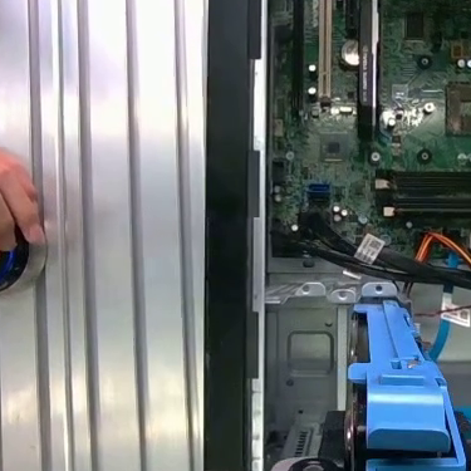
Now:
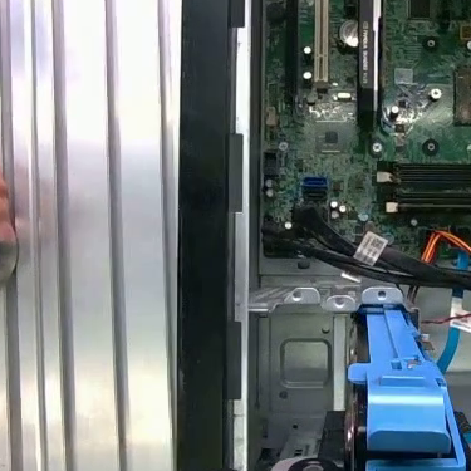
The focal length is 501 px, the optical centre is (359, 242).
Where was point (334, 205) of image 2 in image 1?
[337, 209]
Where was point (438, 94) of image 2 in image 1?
[432, 108]
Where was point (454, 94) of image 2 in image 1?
[445, 108]
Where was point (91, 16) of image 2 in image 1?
[113, 36]
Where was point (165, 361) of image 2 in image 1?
[181, 352]
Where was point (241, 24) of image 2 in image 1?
[258, 56]
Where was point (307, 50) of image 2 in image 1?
[311, 68]
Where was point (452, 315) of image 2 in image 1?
[443, 309]
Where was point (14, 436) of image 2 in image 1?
[43, 424]
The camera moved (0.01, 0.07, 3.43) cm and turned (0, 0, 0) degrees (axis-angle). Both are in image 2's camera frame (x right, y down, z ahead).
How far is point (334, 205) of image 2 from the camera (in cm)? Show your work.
Same point in image 1: (337, 209)
Lens distortion: small
With the camera's turn undone = (337, 209) rotated by (0, 0, 0) degrees = (337, 209)
Parallax in y = 209 − 205 = 4 px, too small to triangulate
Estimated depth ≈ 34.8 cm
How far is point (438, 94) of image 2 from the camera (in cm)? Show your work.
Same point in image 1: (432, 108)
Lens distortion: small
With the camera's turn undone = (432, 108) rotated by (0, 0, 0) degrees = (432, 108)
Parallax in y = 108 − 94 = 14 px
Pixels from centre = 108 − 242 = -134 px
Depth = (focal length × move down − pixels from centre × move ahead) / parallax = (501 × 0.07 − (-134) × 3.43) / 14 = (35.07 − (-459.62)) / 14 = 494.69 / 14 = 35.3 cm
